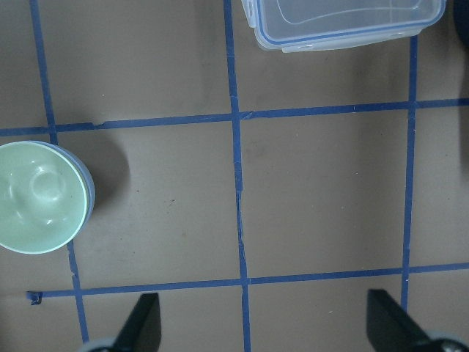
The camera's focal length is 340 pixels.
Query: How far must the arm move sideways so the gripper is aligned with the green bowl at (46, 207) in millimeters?
Result: left by 269mm
Query: If the hand keeps moving straight where it points, how far until the fingertips are level with the green bowl in millimeters?
Result: 299mm
